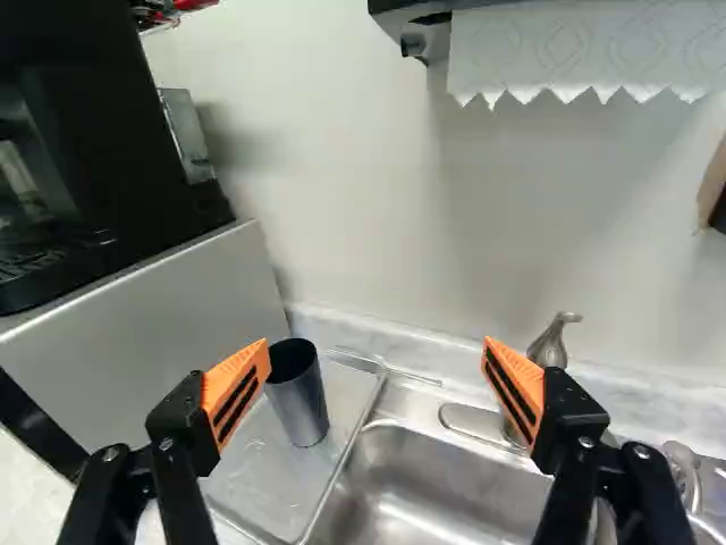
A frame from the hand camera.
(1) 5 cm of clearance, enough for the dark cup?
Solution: No.
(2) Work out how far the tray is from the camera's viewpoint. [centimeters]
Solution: 40.7 cm.
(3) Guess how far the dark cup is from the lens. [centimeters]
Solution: 37.9 cm.
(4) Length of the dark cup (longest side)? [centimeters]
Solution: 18.3 cm.
